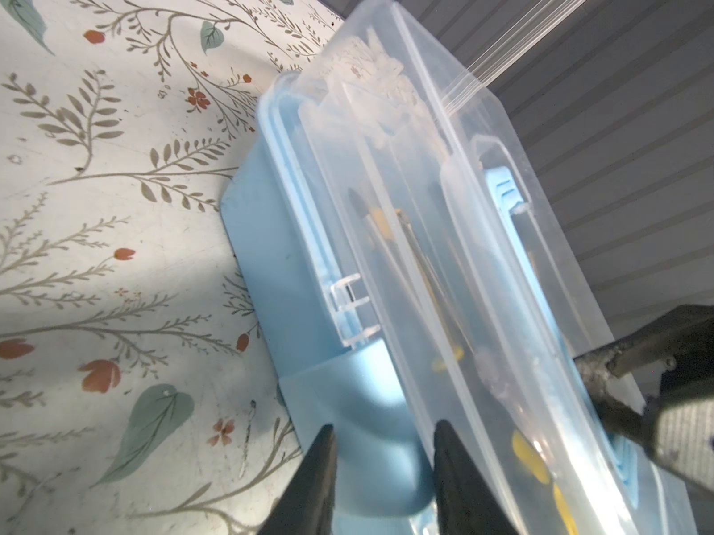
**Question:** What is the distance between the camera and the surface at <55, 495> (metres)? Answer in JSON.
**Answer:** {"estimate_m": 0.104}

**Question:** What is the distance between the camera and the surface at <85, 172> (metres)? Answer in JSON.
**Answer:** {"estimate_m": 0.143}

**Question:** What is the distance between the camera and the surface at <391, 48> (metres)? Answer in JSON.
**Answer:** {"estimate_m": 0.095}

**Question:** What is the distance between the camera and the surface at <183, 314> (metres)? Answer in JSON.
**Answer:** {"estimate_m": 0.146}

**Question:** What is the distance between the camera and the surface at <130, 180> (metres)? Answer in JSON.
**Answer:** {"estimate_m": 0.153}

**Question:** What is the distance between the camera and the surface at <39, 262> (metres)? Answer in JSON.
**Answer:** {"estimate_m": 0.122}

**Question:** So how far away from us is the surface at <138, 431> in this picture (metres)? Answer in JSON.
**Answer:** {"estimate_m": 0.121}

